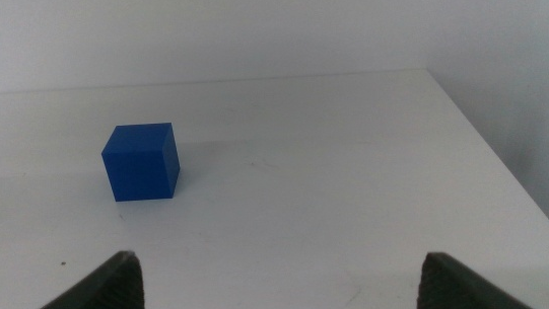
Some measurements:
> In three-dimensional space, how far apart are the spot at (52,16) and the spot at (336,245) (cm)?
Around 49.5 centimetres, point to point.
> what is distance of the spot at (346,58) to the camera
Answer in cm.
Roughly 64.0 centimetres from the viewpoint.
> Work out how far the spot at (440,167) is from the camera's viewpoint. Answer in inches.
17.1 inches.
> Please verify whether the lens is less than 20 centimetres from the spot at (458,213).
no
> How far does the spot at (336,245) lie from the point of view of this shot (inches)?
That's 13.7 inches.
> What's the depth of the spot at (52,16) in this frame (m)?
That's 0.603 metres.
